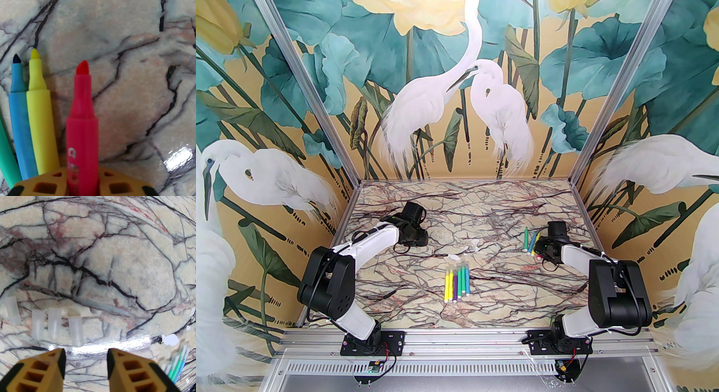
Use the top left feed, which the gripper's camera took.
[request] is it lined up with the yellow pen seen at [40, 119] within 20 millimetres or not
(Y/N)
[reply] N.
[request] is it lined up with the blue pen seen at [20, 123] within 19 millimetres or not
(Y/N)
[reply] N.
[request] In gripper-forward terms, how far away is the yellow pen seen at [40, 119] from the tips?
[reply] ~1.3 centimetres.
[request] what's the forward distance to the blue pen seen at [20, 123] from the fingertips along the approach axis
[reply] ~1.4 centimetres.
